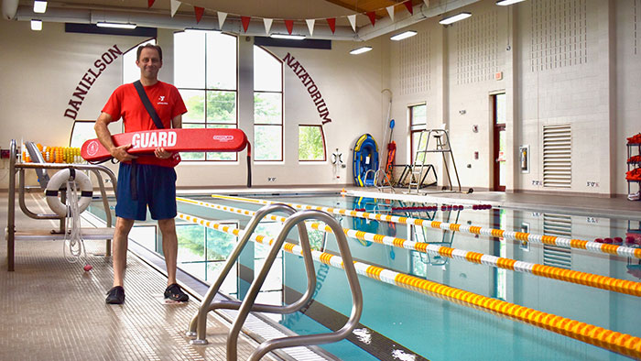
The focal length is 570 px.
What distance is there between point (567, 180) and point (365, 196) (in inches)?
187

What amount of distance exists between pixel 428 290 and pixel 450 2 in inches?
434

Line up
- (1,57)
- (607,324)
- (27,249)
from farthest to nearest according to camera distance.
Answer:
(1,57) → (27,249) → (607,324)

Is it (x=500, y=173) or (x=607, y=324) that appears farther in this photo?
(x=500, y=173)

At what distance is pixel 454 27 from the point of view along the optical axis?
1698 centimetres

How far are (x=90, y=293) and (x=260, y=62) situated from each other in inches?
633

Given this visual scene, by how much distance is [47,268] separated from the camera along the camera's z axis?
4.23 m

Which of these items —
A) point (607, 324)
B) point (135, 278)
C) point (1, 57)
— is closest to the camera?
point (607, 324)

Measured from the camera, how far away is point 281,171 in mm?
19047

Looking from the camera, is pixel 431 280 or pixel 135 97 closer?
pixel 135 97

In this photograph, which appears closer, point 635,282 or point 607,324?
point 607,324

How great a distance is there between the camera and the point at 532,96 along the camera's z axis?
14398 millimetres

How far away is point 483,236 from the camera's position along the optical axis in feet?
22.3

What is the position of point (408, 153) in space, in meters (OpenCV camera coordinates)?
(2.94, -0.90, 19.14)

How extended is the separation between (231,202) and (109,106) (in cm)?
958

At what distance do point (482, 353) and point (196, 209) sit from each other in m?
9.02

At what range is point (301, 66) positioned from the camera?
63.1 feet

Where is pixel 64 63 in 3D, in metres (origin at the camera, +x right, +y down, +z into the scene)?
(-7.47, -3.41, 16.78)

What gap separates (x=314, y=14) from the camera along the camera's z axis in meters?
18.3

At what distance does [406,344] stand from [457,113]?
14.8m

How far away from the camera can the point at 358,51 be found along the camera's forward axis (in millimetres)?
17562

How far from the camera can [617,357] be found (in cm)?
258

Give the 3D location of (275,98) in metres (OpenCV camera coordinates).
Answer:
(-1.50, -2.71, 19.03)
